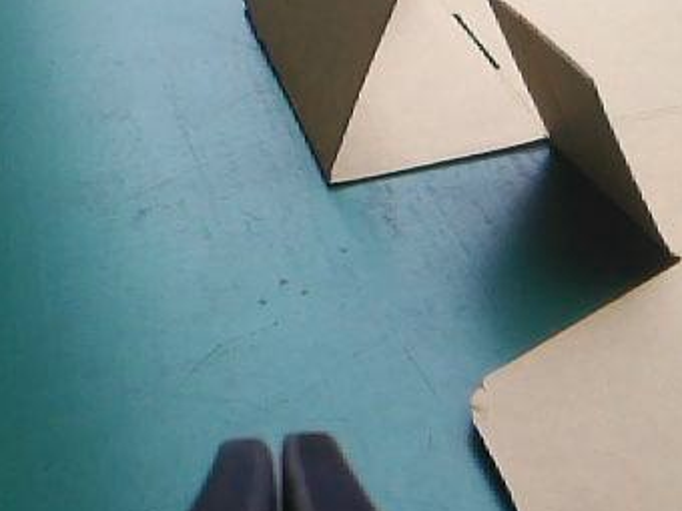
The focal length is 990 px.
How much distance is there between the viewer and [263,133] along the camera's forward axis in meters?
0.478

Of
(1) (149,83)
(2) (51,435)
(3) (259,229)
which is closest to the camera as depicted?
(2) (51,435)

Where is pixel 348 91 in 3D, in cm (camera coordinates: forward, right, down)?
(44.5, 0.3, -7.4)

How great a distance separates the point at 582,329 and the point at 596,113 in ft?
0.288

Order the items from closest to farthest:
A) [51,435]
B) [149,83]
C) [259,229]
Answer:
[51,435], [259,229], [149,83]

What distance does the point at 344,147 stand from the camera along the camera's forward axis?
1.529 ft

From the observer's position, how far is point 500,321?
38.1cm

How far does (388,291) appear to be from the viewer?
1.294 ft

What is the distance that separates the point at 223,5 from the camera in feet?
1.890

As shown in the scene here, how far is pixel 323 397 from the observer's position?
13.94 inches

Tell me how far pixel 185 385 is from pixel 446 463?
0.097 metres

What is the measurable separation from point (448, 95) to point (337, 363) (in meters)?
0.185

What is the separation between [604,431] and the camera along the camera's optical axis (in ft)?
1.123

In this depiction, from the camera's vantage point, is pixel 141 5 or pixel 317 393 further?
pixel 141 5

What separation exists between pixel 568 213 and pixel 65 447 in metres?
0.227

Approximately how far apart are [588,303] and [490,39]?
0.651 ft

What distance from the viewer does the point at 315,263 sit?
407 millimetres

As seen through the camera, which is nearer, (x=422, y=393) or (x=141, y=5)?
(x=422, y=393)

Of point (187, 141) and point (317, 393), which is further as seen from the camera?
point (187, 141)

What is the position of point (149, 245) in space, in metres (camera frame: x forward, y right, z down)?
(0.418, -0.082, -0.004)

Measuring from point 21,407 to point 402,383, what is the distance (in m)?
0.138

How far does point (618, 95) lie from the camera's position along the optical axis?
19.38 inches

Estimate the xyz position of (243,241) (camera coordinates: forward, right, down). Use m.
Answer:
(0.419, -0.041, -0.006)
